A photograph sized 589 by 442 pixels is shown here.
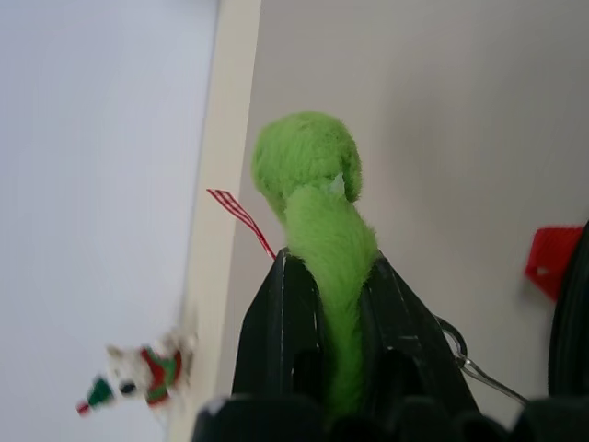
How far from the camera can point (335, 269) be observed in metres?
0.071

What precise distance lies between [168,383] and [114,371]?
0.220 ft

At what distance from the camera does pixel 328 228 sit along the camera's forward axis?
0.076 meters

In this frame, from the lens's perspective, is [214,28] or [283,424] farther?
[214,28]

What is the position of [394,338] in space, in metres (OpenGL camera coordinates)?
(0.017, -0.020, -0.061)

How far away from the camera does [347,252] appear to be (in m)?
0.073

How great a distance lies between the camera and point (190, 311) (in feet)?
1.876

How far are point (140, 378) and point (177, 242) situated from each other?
0.269 metres

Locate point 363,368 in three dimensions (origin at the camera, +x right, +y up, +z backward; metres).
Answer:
(0.012, -0.027, -0.066)

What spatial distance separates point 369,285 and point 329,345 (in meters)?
0.014

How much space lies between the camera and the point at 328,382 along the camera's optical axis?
6.5 centimetres

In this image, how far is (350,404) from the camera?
0.214 ft

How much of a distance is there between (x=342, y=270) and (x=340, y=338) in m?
0.013

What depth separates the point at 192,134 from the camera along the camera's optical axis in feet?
2.094

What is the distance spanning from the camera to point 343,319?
0.067 meters

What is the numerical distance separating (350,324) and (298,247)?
0.75 inches

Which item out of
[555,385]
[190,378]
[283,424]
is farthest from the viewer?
[190,378]

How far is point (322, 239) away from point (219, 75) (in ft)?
1.970

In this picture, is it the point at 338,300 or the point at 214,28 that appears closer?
the point at 338,300

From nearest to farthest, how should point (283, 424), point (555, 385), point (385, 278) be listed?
point (283, 424) → point (385, 278) → point (555, 385)

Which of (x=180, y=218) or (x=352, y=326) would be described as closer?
(x=352, y=326)

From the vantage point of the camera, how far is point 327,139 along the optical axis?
0.091m

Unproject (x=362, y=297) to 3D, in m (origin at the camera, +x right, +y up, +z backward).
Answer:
(0.013, -0.014, -0.069)
